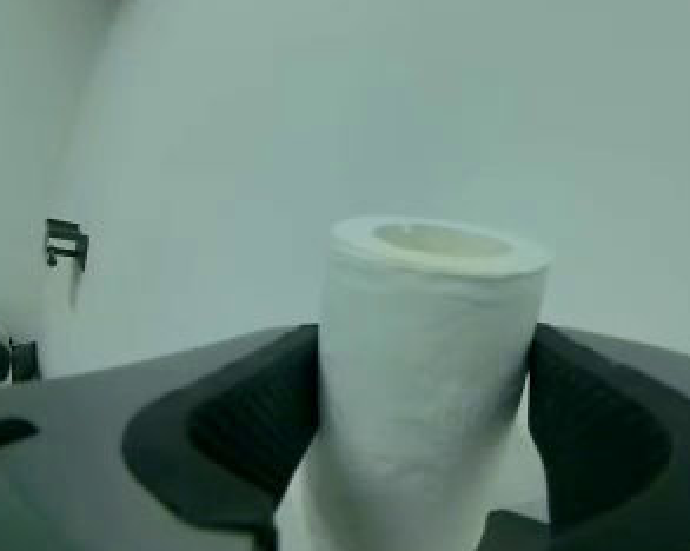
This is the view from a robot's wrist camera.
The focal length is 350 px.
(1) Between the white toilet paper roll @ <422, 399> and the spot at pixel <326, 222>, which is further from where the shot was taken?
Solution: The spot at pixel <326, 222> sits farther back.
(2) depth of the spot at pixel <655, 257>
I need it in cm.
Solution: Somewhere near 15.9 centimeters.
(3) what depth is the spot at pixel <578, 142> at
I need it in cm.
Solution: Its depth is about 18.2 centimeters.
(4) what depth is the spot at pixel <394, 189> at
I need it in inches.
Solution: 10.8 inches.
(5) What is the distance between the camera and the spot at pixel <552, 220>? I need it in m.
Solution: Depth: 0.198 meters.
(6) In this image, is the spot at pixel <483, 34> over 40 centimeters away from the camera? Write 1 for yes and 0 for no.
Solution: 0
